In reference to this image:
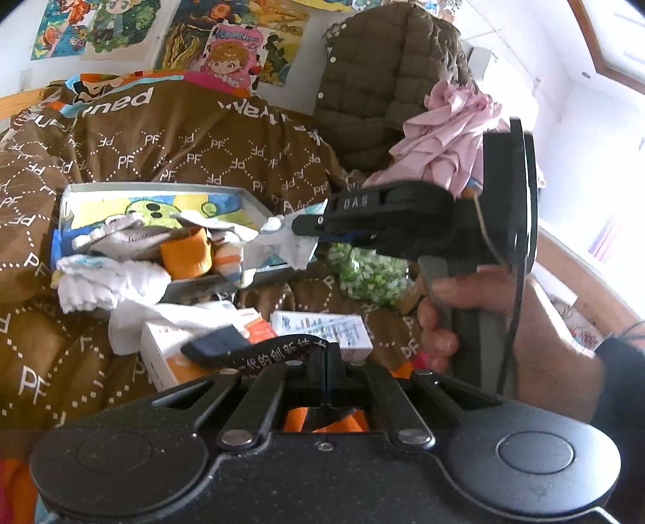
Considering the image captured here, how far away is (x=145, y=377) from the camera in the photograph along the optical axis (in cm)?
22.0

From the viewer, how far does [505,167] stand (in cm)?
14.4

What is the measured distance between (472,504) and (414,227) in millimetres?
160

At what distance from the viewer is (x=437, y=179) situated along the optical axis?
64.1 centimetres

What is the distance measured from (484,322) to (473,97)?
79.8cm

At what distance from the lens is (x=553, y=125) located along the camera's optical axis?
2.090 metres

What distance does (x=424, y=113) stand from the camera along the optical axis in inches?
27.62

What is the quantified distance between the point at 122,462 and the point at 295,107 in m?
1.347

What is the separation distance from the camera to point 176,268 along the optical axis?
291 millimetres

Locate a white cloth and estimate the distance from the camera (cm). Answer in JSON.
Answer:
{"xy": [133, 323], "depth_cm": 22.2}

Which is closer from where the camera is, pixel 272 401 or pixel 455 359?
pixel 272 401

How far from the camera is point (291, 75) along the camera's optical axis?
104.4 cm

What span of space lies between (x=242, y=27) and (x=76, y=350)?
119.8cm

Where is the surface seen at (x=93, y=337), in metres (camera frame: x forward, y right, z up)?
(0.214, -0.216, -0.055)

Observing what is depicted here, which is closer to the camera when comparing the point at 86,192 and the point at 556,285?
the point at 86,192

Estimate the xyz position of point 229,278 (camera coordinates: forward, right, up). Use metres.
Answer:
(0.328, -0.109, -0.001)

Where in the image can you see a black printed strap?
(266, 351)

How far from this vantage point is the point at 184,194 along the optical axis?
19.67 inches

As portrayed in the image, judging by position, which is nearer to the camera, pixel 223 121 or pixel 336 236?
pixel 336 236

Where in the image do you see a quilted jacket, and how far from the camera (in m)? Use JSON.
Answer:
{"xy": [383, 69], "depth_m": 0.768}
